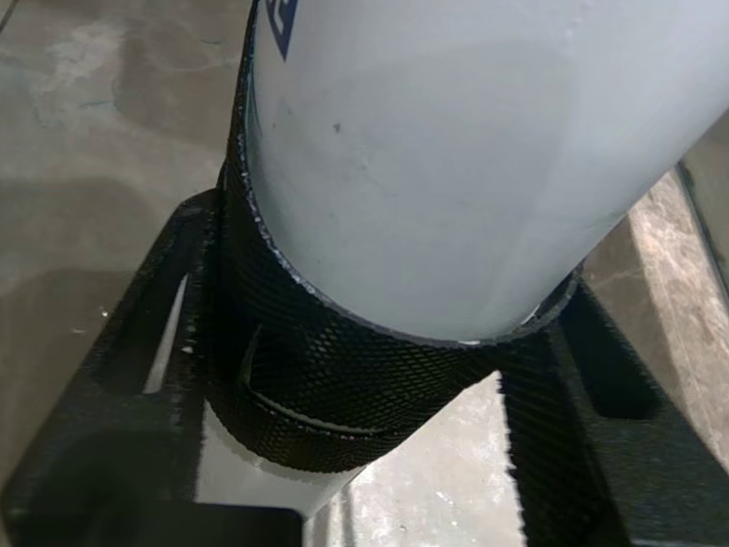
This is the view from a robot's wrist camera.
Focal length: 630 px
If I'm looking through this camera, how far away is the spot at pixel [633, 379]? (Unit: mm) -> About 92 mm
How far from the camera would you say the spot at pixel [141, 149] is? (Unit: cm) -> About 31.4 cm
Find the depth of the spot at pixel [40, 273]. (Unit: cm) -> About 25.8 cm
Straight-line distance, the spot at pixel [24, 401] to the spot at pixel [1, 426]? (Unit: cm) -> About 1.2 cm
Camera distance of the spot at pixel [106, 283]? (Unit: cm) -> About 26.9 cm
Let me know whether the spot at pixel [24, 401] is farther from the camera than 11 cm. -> Yes
